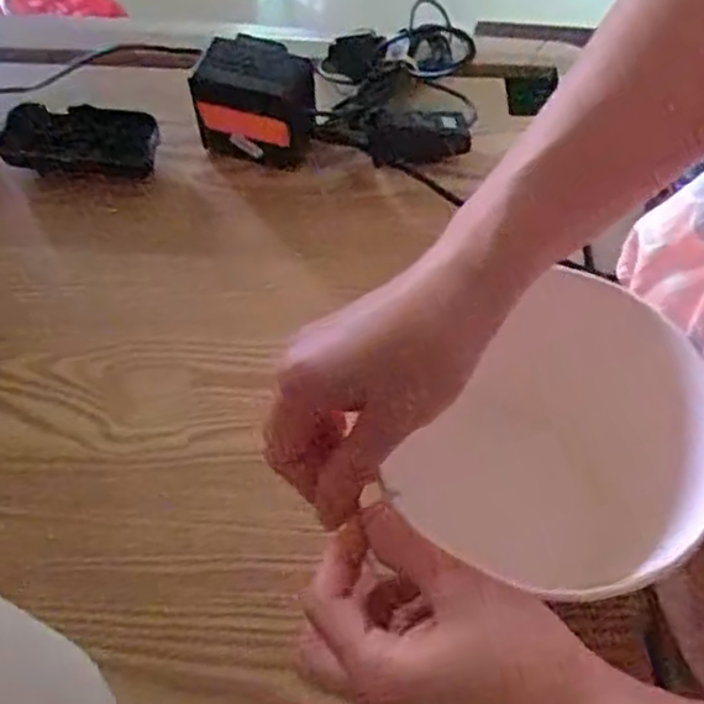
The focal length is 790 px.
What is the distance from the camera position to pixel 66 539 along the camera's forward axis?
456 mm

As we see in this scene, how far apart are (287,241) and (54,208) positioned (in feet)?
0.554

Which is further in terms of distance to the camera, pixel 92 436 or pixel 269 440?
pixel 92 436

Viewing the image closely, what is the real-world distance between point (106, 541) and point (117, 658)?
0.067 m

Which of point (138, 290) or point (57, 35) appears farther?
point (57, 35)

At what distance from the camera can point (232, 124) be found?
57.5 centimetres

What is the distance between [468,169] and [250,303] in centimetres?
19.8

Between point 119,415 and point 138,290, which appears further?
point 138,290

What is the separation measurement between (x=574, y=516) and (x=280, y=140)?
33.5 cm

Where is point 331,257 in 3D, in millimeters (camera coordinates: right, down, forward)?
(-14, -68, 571)

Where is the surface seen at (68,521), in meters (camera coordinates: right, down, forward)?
(-0.164, 0.099, 0.463)

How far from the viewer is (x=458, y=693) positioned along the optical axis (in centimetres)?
27.4

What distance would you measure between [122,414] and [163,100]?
26.0 cm

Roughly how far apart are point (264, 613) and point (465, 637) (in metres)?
0.185

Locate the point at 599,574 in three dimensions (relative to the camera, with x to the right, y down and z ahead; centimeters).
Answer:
(15.3, 13.7, 47.7)

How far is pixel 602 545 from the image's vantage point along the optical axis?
0.478 meters

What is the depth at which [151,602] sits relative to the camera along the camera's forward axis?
0.438 m

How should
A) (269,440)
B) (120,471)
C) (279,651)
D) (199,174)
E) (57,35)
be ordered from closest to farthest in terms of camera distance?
(269,440) < (279,651) < (120,471) < (199,174) < (57,35)

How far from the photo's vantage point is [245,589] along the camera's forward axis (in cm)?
44.4

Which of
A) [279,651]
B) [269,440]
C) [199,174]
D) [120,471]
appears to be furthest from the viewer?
[199,174]

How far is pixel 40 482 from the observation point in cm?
47.5

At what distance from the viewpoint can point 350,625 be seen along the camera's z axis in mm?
291

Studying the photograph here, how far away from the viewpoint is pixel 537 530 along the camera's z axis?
48.8 cm
